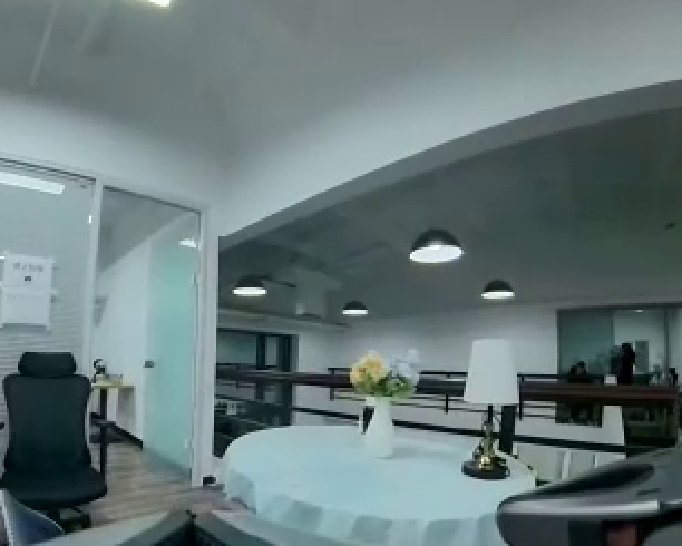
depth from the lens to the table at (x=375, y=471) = 0.90 m
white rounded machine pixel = no white rounded machine in this image
